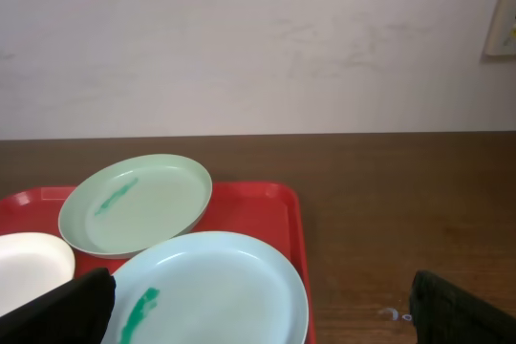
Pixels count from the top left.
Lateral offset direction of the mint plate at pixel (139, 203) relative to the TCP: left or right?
left
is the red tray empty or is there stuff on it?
the red tray has plates on it.
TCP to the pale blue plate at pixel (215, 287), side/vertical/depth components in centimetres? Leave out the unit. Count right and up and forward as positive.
[-4.3, -15.2, +15.0]
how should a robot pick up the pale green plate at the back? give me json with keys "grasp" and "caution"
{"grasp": "pinch the rim from one side and lift slowly", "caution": "keep it level and avoid knocking the plates next to it"}
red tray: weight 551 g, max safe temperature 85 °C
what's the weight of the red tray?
551 g
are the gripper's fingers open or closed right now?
open, fingers spread apart
